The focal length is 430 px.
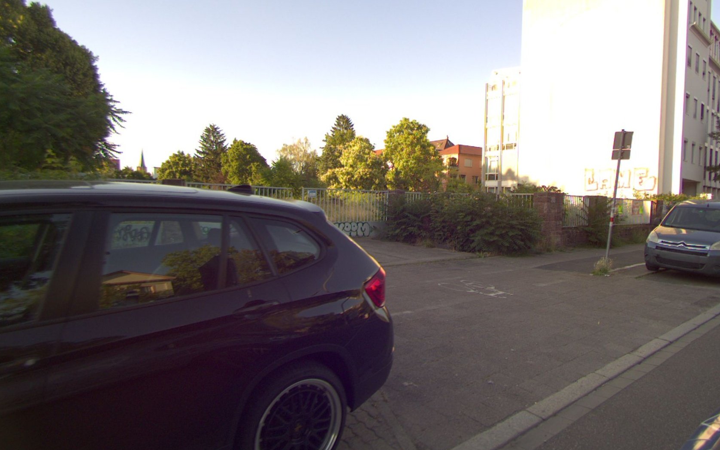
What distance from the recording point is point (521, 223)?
1153cm

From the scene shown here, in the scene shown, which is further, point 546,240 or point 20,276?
point 546,240

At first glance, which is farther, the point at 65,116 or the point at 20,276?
the point at 65,116

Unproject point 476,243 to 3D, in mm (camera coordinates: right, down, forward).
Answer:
(3271, 490, 11854)

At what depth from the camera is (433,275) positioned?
26.9ft

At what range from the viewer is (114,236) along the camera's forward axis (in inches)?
71.5

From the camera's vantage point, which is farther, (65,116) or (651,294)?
(65,116)

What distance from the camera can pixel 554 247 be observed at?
1313 cm

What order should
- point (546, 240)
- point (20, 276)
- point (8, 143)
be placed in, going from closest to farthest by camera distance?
point (20, 276) < point (546, 240) < point (8, 143)

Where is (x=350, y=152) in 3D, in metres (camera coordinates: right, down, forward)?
(-1.51, -11.59, 70.47)

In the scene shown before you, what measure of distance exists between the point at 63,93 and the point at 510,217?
1445cm

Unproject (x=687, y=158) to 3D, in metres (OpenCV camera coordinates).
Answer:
(25.88, -5.01, 32.65)

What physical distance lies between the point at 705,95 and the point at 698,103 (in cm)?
223

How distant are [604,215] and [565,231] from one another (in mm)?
1960

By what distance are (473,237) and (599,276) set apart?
12.3 ft

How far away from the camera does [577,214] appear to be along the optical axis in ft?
48.5

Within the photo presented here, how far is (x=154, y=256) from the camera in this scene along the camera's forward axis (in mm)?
3109

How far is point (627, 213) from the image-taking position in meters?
17.4

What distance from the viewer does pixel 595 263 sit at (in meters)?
10.2

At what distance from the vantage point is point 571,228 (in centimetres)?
1408

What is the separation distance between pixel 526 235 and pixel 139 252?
10819 millimetres

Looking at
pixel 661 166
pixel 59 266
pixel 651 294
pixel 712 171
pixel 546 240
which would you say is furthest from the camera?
pixel 712 171

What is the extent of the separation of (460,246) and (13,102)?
501 inches
